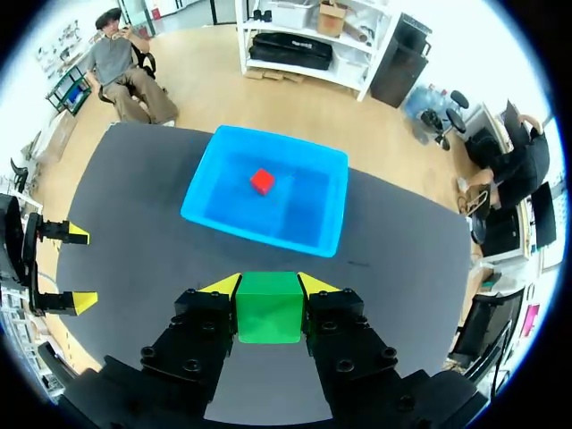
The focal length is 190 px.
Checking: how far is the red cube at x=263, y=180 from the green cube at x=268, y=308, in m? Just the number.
0.242
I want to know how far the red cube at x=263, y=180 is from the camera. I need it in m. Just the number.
0.308
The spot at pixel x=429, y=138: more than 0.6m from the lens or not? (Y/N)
Y
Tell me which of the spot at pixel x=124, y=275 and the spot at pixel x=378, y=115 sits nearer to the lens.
spot at pixel x=124, y=275
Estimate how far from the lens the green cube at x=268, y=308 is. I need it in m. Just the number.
0.087
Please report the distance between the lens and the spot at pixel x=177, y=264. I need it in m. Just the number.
0.293
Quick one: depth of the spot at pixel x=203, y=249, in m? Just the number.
0.304
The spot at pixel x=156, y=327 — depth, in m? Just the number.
0.252
